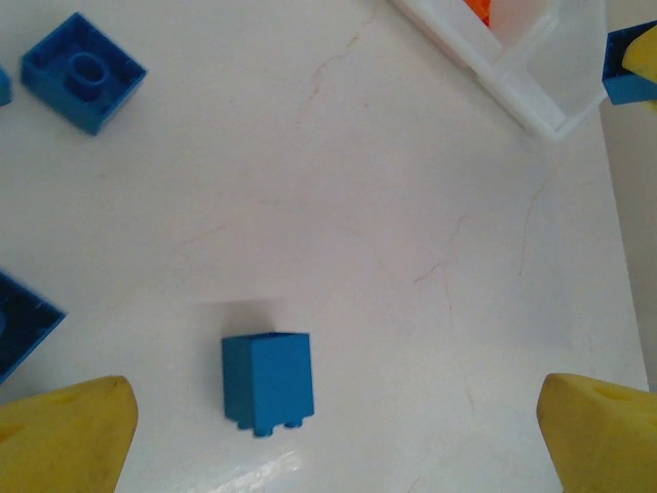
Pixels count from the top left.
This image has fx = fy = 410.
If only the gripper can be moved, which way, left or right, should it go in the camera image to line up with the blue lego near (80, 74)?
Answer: Left.
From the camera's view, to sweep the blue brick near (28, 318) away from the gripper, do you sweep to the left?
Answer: Yes.
